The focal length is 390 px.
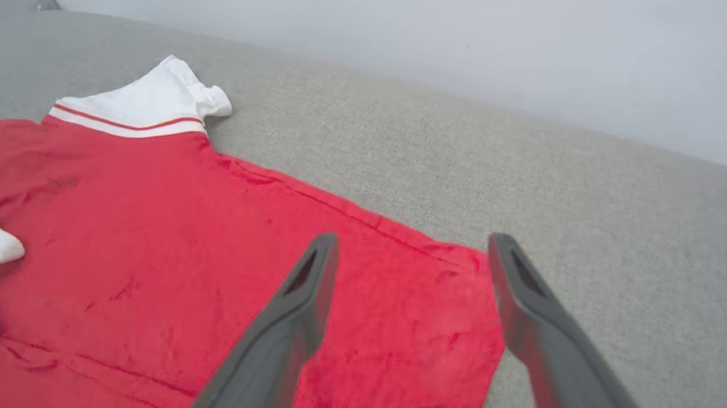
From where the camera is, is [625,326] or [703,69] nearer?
[625,326]

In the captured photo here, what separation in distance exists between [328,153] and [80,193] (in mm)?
196

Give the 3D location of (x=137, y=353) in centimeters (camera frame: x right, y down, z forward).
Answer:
(-13.4, 8.9, 23.6)

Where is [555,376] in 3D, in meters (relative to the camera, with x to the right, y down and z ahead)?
(0.035, 0.031, 0.064)

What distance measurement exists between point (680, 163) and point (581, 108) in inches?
8.83

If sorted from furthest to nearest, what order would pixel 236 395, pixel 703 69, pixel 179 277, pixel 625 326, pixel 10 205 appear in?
1. pixel 703 69
2. pixel 10 205
3. pixel 179 277
4. pixel 625 326
5. pixel 236 395

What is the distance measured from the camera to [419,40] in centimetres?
58.5

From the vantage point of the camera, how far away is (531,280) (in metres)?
0.09

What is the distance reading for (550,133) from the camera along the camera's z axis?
0.37 metres

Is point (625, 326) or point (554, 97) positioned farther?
point (554, 97)

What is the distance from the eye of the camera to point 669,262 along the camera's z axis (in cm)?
25.2

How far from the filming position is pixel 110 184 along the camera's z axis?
0.33 m

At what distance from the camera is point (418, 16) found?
56.1cm

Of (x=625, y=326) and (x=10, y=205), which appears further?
(x=10, y=205)

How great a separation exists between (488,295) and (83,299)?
0.26 metres

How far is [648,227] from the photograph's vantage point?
0.27m

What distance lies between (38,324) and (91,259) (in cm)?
4.9

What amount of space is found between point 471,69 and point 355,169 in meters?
0.35

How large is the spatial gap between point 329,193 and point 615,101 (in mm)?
452

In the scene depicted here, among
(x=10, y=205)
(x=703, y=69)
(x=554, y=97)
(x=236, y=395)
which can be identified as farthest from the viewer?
(x=554, y=97)

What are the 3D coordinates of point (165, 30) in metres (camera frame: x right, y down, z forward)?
(-0.267, -0.236, 0.554)

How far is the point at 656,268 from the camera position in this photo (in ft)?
0.82

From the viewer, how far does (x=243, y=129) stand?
0.37 metres
